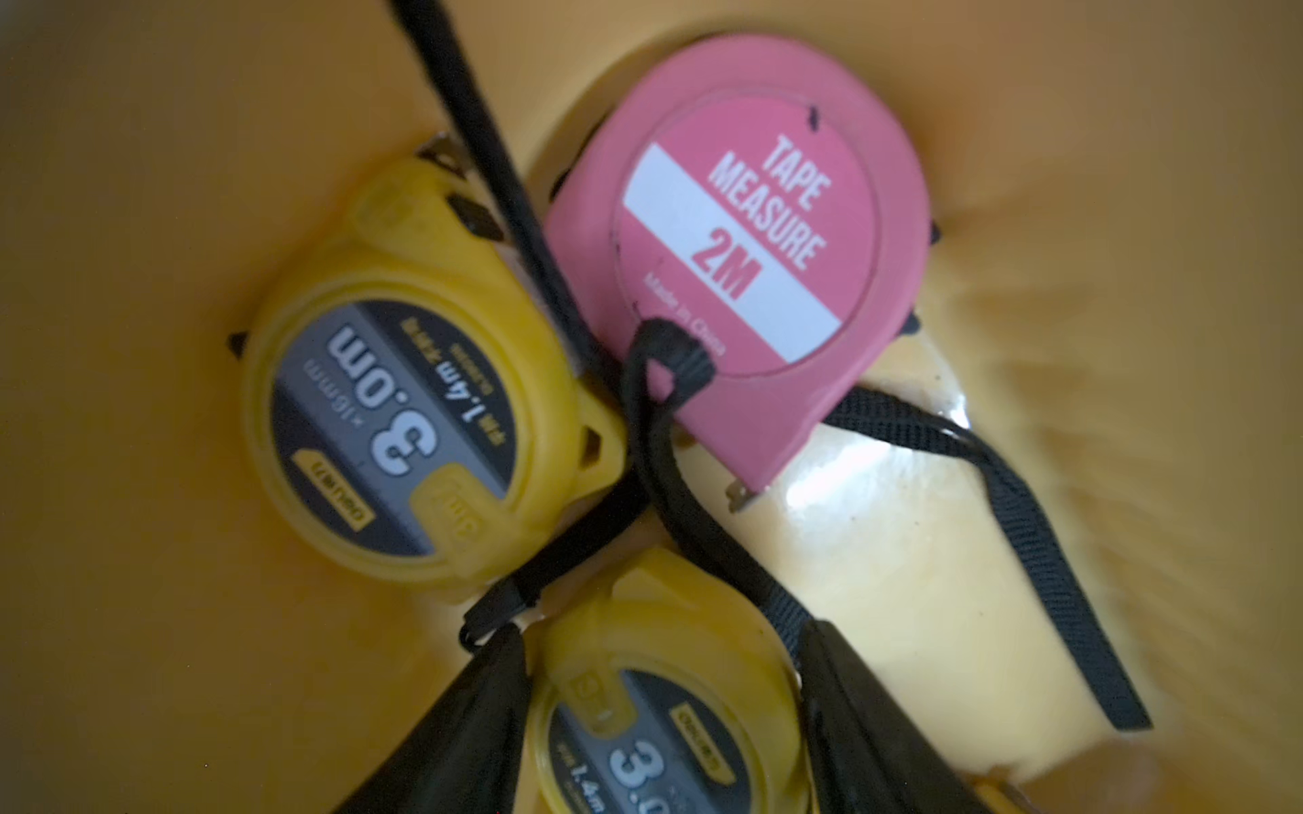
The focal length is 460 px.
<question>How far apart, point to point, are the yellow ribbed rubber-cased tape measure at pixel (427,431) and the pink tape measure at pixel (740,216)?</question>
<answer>~5.8 cm</answer>
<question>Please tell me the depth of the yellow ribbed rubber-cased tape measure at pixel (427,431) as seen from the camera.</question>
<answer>~7.2 cm</answer>
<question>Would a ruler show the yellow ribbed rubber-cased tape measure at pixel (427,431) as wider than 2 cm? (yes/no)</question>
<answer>yes</answer>
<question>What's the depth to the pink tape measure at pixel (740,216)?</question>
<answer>~7.1 cm</answer>
